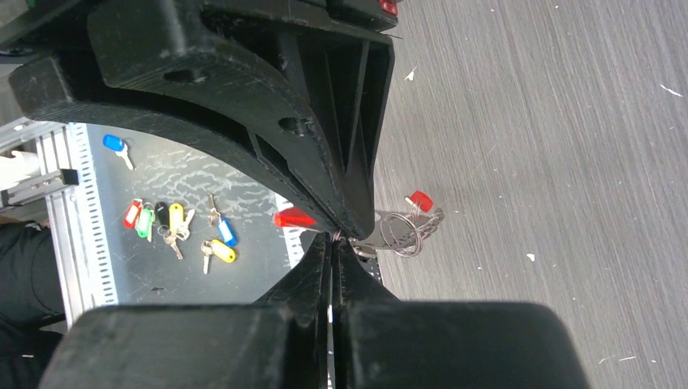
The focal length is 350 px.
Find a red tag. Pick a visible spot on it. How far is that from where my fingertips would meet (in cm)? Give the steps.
Where the fingertips would meet: pixel (332, 241), depth ≈ 14.9 cm
Red tag: pixel (132, 212), depth ≈ 58.8 cm
Ahead = object depth - fingertip depth = 58.8 - 14.9 = 43.9 cm
Right of the fingertips ≈ -34.6 cm
Down from the fingertips ≈ 0.5 cm
Straight-line distance = √(ahead² + right² + down²) = √(43.9² + (-34.6)² + 0.5²) = 55.9 cm
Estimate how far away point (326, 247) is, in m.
0.125
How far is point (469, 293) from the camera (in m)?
0.454
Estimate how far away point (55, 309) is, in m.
0.676
